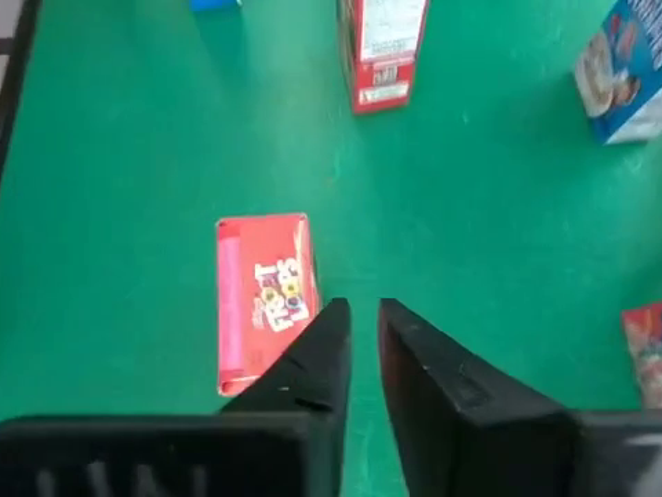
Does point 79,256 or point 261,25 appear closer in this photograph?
point 79,256

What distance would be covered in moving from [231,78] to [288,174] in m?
0.104

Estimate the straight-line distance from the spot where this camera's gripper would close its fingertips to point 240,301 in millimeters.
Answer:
84

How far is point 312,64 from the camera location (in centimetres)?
37.3

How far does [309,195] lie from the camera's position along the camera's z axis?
33.3 cm

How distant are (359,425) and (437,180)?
0.180m

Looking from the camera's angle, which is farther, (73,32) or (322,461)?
(73,32)

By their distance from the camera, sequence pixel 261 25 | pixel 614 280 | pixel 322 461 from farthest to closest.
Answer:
1. pixel 261 25
2. pixel 614 280
3. pixel 322 461

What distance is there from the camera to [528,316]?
297mm

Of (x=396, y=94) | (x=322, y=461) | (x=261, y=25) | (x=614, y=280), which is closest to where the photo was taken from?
(x=322, y=461)

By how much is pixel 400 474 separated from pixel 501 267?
15.0 cm

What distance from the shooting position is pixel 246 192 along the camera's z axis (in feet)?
1.103

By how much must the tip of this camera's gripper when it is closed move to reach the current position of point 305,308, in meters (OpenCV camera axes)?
(-0.021, 0.006, 0.072)

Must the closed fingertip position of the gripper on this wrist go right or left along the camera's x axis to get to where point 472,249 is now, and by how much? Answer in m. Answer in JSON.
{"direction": "right", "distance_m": 0.088}

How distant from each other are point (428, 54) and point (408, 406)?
1.154 feet

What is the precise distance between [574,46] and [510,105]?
0.082m

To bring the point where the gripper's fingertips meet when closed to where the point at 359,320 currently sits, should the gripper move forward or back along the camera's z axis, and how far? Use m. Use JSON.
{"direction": "forward", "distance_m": 0.192}

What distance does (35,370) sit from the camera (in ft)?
0.983

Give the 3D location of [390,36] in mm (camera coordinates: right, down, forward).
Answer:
(38, -132, 281)

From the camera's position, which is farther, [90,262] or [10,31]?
[10,31]

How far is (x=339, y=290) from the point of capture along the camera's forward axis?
1.013 feet

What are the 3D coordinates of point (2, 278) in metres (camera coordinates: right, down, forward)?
(-0.238, 0.022, 0.322)

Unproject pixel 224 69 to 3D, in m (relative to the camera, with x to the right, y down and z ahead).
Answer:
(-0.089, -0.149, 0.374)

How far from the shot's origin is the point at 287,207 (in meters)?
0.331

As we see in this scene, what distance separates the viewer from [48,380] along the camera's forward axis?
29.7 cm

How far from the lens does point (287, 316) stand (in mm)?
179

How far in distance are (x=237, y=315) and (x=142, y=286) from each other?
0.550 ft
